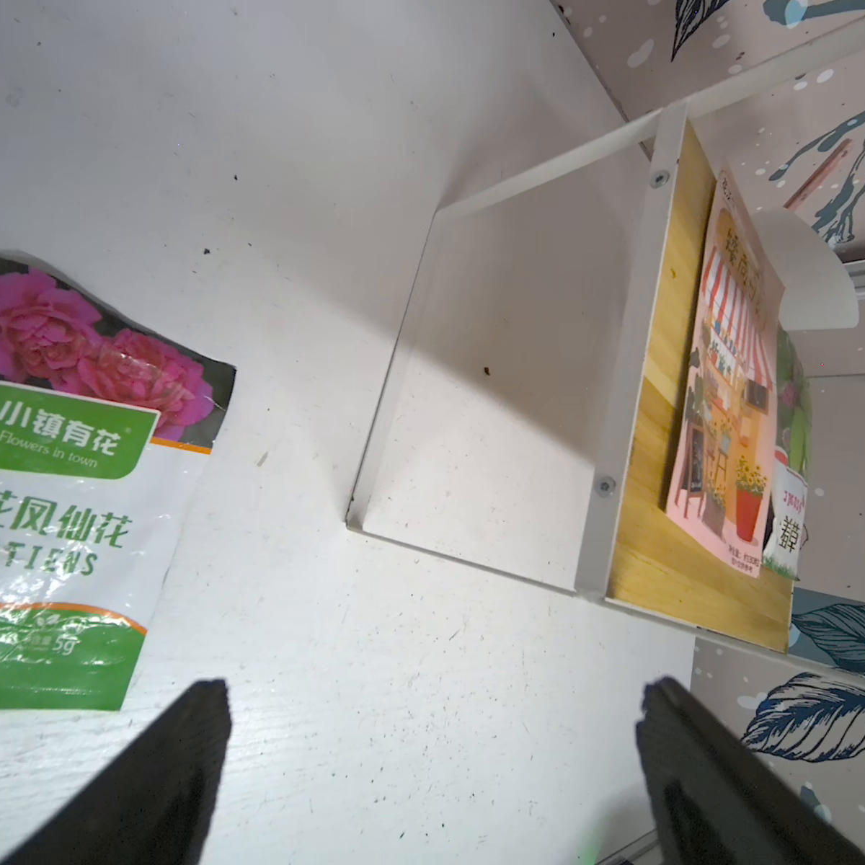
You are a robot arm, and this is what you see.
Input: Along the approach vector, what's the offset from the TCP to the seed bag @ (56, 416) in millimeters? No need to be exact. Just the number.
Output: 106
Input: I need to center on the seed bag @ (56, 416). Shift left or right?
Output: left
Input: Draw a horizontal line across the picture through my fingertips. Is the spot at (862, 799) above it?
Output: no
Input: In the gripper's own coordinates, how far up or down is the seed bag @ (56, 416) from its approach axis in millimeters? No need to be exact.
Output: up 6
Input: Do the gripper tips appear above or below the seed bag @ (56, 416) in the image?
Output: below
